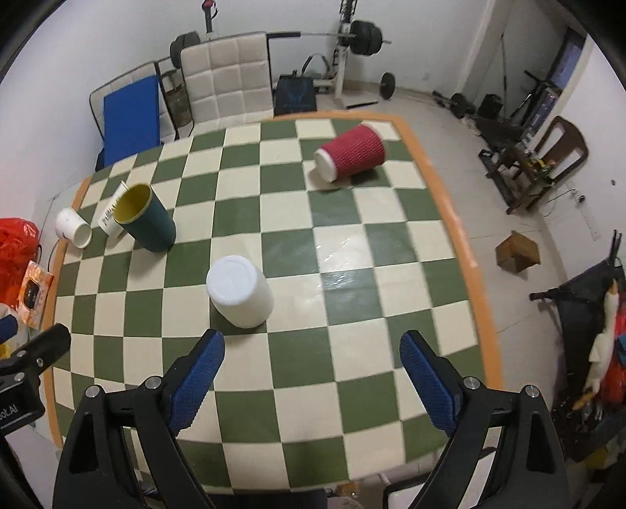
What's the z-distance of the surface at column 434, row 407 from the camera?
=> 0.070m.
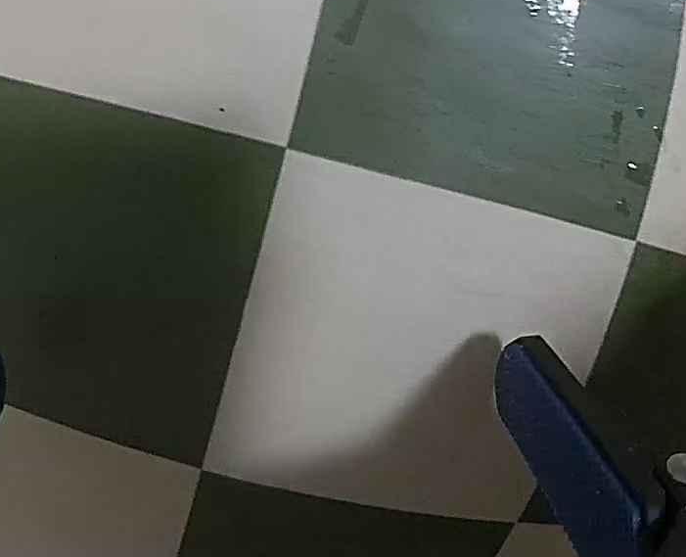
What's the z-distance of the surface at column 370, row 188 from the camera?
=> 0.124m.
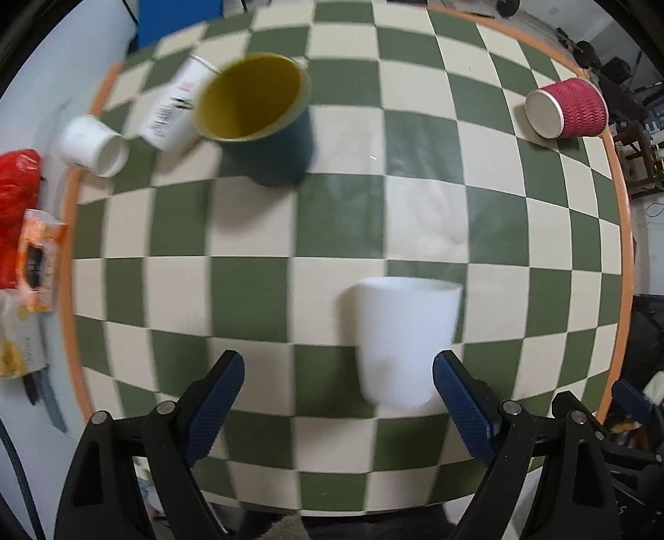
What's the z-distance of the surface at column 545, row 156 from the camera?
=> 0.235m.
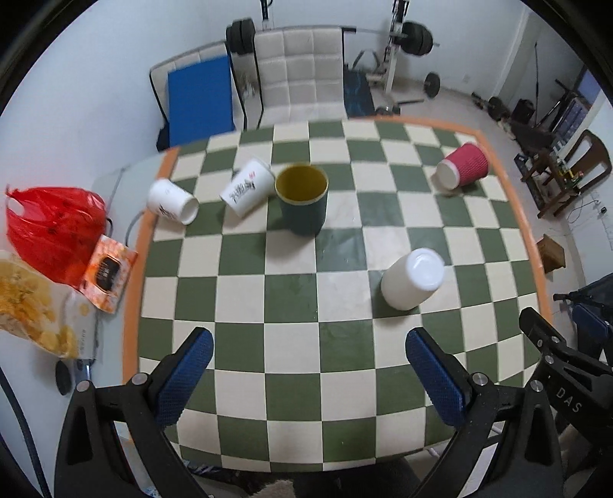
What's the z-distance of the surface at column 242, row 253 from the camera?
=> 0.404m.
